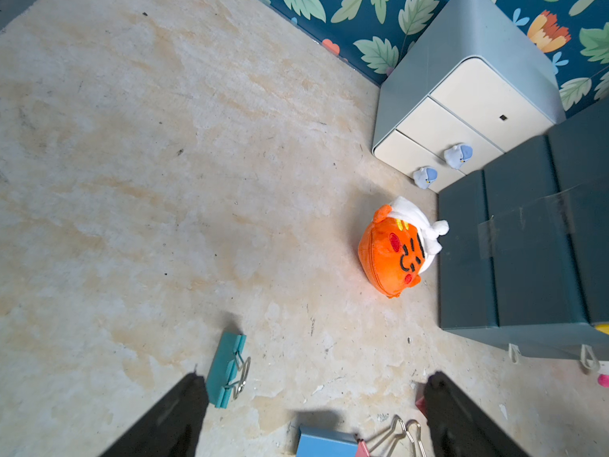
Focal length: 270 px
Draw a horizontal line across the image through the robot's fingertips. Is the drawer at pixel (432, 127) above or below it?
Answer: Above.
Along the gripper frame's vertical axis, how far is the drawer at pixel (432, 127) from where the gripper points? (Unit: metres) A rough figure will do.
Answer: 0.05m up.
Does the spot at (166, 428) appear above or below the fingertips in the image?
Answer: Below.
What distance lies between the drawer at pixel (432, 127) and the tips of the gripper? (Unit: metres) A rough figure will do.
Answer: Around 0.33m.
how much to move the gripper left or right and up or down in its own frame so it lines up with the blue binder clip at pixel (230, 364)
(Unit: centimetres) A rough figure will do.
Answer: 7cm left, then 10cm down.
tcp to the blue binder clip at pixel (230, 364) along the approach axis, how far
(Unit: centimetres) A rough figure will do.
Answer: Around 9cm.
